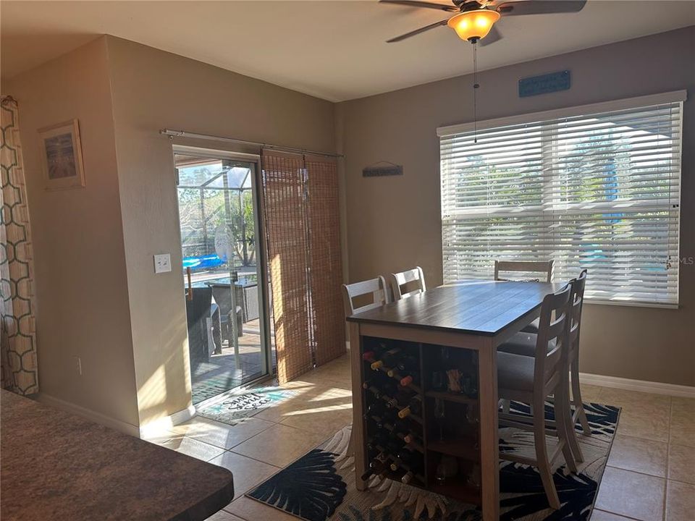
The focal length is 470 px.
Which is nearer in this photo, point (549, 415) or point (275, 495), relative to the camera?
point (275, 495)

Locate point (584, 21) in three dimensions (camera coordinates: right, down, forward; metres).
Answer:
(1.45, -1.46, 2.89)

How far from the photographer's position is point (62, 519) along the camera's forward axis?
0.68m

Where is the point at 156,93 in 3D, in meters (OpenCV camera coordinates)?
(-1.23, -1.08, 3.05)

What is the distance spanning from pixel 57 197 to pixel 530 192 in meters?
3.47

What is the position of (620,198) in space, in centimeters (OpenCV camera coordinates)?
(195, -44, 339)

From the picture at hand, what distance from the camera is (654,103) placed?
3.19 m

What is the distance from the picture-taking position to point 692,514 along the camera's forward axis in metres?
2.05

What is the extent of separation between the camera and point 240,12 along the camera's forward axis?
2564mm

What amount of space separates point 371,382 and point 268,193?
2028mm

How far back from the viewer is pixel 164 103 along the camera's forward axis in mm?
3102

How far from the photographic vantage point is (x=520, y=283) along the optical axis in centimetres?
324

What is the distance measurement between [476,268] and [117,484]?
3.57 m

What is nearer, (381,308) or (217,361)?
(381,308)

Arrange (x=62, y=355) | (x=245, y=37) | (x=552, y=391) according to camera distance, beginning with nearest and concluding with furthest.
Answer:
(x=552, y=391), (x=245, y=37), (x=62, y=355)

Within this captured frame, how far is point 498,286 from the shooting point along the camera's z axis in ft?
10.2

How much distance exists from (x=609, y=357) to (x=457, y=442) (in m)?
2.01

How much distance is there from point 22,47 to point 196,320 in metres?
2.04

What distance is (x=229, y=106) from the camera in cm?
352

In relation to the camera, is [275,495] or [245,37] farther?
[245,37]

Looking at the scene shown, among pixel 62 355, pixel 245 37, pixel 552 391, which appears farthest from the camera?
pixel 62 355

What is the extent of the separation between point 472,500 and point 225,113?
295 cm

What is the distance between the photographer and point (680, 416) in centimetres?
298
